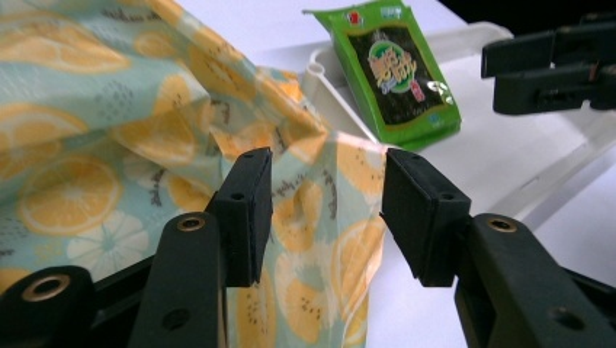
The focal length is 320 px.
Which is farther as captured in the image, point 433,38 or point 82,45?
point 433,38

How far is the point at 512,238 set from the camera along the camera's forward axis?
0.07 meters

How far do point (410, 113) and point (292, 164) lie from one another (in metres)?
0.15

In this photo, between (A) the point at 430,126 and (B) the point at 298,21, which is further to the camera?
(B) the point at 298,21

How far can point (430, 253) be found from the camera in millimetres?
81

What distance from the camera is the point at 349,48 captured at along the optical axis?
0.873 ft

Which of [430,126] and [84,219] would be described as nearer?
[84,219]

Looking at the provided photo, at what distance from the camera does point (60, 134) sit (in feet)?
0.36

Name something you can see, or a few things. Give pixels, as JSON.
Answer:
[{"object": "bag", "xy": [109, 145]}]

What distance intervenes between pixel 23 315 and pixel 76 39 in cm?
13.3

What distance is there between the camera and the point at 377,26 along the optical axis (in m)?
0.29

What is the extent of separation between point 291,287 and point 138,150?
107 mm

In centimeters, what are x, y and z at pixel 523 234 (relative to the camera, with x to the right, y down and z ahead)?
(4.8, 1.3, 7.0)

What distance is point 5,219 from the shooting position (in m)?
0.17

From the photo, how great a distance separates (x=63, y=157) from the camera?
18.7 centimetres

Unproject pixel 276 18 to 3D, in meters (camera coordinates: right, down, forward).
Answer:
(-0.037, -0.184, 0.370)

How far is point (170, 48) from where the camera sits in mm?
161
